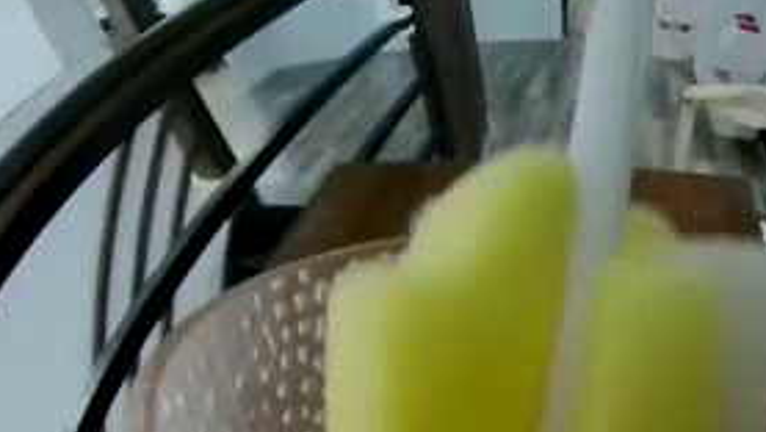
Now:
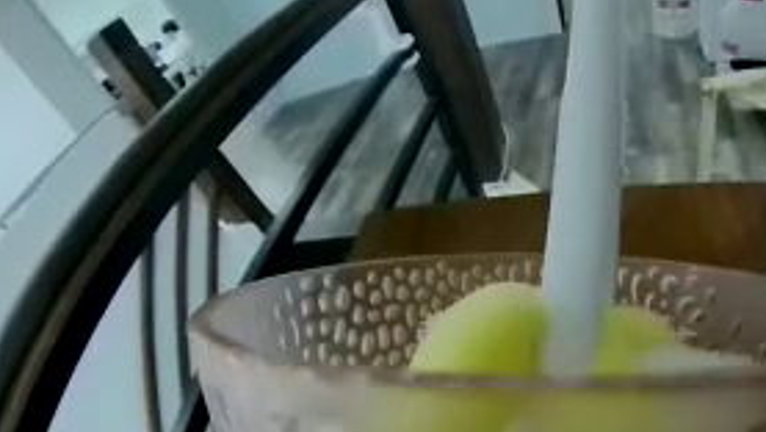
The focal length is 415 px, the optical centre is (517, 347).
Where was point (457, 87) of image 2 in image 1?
[448, 63]
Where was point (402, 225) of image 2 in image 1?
[364, 177]
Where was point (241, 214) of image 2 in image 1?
[214, 168]
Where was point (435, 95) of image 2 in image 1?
[424, 70]
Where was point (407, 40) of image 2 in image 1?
[406, 11]
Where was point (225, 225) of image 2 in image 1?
[197, 179]
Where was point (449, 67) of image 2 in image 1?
[443, 44]
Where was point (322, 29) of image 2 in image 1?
out of view
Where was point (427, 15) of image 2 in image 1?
out of view
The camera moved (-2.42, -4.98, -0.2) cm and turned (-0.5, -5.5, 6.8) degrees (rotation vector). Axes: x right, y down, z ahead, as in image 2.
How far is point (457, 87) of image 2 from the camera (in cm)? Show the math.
In image 1: (448, 63)
Lens distortion: too large to triangulate
Depth by eye ≈ 113.9 cm
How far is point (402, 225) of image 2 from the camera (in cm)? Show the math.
In image 1: (364, 177)
Lens distortion: too large to triangulate
Depth by eye ≈ 59.9 cm
